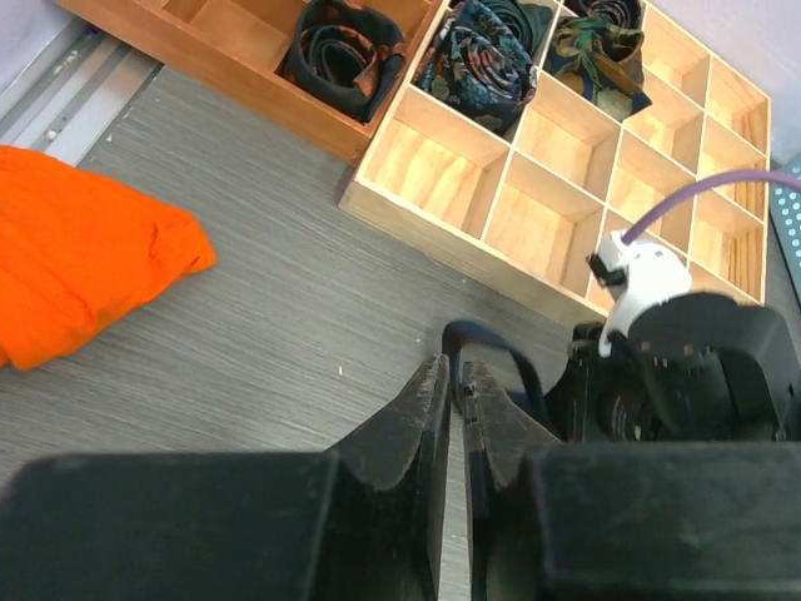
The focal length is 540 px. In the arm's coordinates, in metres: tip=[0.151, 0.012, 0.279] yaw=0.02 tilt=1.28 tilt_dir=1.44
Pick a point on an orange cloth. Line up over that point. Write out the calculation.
Orange cloth: at (59, 247)
Where the gripper would land: (288, 455)
Gap right in the picture: about -0.149 m
Gap up in the picture: about 0.105 m
Picture right, in the arm's axes = (cos(yaw), sin(yaw)) = (cos(0.02), sin(0.02)) = (1.000, 0.020)
Picture up, in the arm's axes = (-sin(yaw), cos(yaw)) = (-0.020, 1.000)
Move = gap right * picture right + gap up * picture up = -0.149 * (1.000, 0.020) + 0.105 * (-0.020, 1.000) = (-0.151, 0.102) m
Target = tip + move = (0.151, 0.012) + (-0.151, 0.102) = (0.000, 0.114) m
Length of the move = sqrt((-0.151)^2 + 0.102^2) = 0.182 m
Lined up already (within 0.02 m)? 0.182 >= 0.02, so no
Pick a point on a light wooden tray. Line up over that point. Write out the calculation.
Light wooden tray: at (557, 175)
Where the gripper would land: (288, 455)
Gap right in the picture: about 0.206 m
Gap up in the picture: about 0.256 m
Picture right, in the arm's axes = (cos(yaw), sin(yaw)) = (cos(0.02), sin(0.02)) = (1.000, 0.020)
Picture up, in the arm's axes = (-sin(yaw), cos(yaw)) = (-0.020, 1.000)
Move = gap right * picture right + gap up * picture up = 0.206 * (1.000, 0.020) + 0.256 * (-0.020, 1.000) = (0.201, 0.260) m
Target = tip + move = (0.151, 0.012) + (0.201, 0.260) = (0.352, 0.272) m
Length of the move = sqrt(0.201^2 + 0.260^2) = 0.329 m
Lined up already (within 0.02 m)? 0.329 >= 0.02, so no
